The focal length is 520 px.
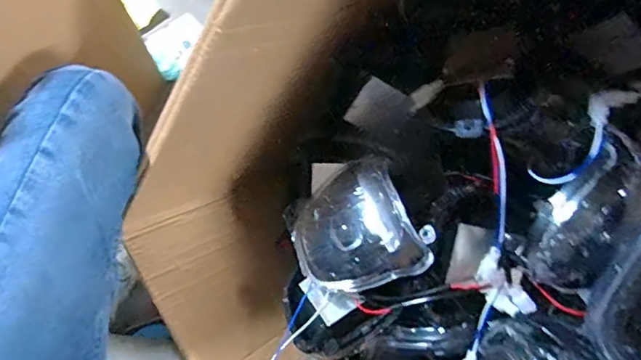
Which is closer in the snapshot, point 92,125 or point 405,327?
point 92,125

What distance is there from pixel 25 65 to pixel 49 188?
7.27 inches

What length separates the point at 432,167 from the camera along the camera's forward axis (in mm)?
582

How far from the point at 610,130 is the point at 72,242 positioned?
46.8 cm

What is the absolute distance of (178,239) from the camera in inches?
23.38

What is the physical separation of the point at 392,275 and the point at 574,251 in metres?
0.162

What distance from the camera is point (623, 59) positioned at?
0.490 metres

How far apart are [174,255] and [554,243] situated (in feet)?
1.281

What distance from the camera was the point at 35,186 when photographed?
41.5cm

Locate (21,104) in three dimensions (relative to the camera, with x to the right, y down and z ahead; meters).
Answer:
(-0.254, -0.064, 0.443)

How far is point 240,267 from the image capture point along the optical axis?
633 mm

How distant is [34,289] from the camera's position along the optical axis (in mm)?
416

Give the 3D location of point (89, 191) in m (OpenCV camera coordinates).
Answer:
(-0.197, 0.010, 0.443)

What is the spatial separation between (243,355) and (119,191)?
0.228m

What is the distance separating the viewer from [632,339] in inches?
16.69

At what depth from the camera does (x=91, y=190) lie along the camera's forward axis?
17.50 inches

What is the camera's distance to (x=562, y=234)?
0.432m

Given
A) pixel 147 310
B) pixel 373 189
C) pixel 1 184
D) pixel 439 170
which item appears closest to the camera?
pixel 1 184

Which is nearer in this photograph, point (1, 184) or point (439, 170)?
point (1, 184)

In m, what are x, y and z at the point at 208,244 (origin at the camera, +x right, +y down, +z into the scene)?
(-0.134, 0.077, 0.619)

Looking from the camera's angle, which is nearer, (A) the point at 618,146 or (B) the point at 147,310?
(A) the point at 618,146

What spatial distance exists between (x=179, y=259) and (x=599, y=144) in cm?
43.6

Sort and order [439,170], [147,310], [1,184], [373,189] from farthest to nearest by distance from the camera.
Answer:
[147,310] → [439,170] → [373,189] → [1,184]
